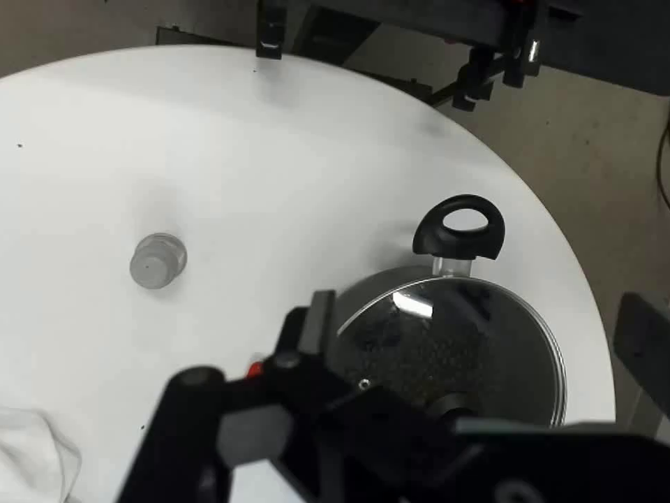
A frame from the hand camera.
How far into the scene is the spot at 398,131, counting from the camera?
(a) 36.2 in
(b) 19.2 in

b

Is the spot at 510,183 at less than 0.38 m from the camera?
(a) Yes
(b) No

b

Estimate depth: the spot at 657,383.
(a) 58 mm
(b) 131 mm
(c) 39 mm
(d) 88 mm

b

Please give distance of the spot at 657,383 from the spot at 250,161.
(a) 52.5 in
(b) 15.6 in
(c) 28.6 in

b

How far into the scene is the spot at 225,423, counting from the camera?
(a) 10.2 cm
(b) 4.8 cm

a

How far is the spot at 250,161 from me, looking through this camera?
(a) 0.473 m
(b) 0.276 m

a

